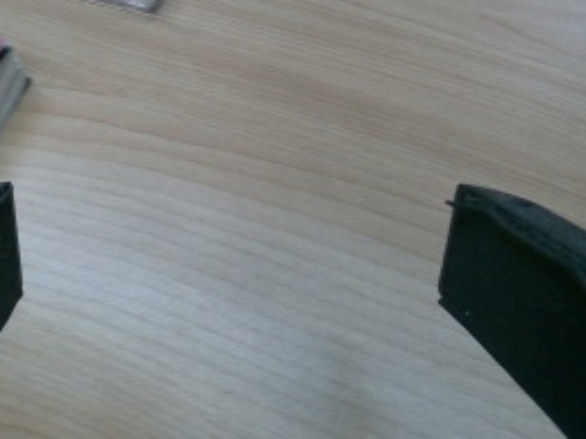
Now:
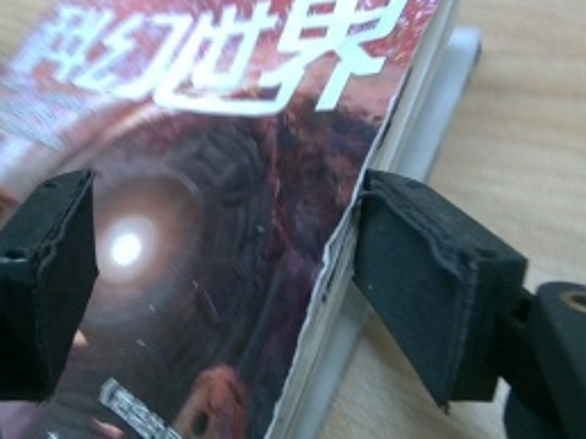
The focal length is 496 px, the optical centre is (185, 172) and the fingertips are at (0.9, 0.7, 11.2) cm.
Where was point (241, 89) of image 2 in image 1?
out of view
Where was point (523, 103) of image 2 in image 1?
[44, 119]
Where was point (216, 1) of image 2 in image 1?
out of view
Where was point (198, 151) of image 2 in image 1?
out of view
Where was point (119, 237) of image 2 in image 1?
out of view
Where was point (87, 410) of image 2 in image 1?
out of view
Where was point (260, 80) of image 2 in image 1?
out of view
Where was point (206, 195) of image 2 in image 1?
out of view
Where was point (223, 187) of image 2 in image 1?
out of view
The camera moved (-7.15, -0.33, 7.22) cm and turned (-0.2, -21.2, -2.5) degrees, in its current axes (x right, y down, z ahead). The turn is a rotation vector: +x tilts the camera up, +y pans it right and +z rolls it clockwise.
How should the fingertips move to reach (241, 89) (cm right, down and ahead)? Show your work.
Same point in image 1: out of view, so can't triangulate
Depth ≈ 14.9 cm
Right of the camera = (x − centre x) × depth ÷ focal length = (241 − 185) × 14.9 ÷ 496 = 1.7 cm
Down from the camera = (y − centre y) × depth ÷ focal length = (89 − 172) × 14.9 ÷ 496 = -2.5 cm
From the fingertips = (right, down, depth) − fingertips = (1.7, -2.5, 14.9) − (0.9, 0.7, 11.2) = (0.8, -3.2, 3.7) cm
Would closing now pinch that exact spot? no
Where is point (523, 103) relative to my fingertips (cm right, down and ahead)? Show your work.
Same point in image 1: (44, 119)
Lens distortion: small
Corrected for the turn = (44, 119) rotated by (0.2, 21.2, 2.5) degrees = (234, 117)
Parallax in x = 234 − 523 = -289 px
Pixels from centre = 234 − 185 = 49 px
Depth = (focal length × move right − pixels from centre × move ahead) ÷ parallax = (496 × (-7.15) − 49 × 7.22) ÷ (-289) = (-3546.4 − 353.78) ÷ (-289) = -3900.18 ÷ (-289) = 13.5 cm
Right of the camera = (x − centre x) × depth ÷ focal length = (523 − 185) × 13.5 ÷ 496 = 9.2 cm
Down from the camera = (y − centre y) × depth ÷ focal length = (103 − 172) × 13.5 ÷ 496 = -1.9 cm
From the fingertips = (right, down, depth) − fingertips = (9.2, -1.9, 13.5) − (0.9, 0.7, 11.2) = (8.3, -2.6, 2.3) cm
Would closing now pinch that exact spot? no
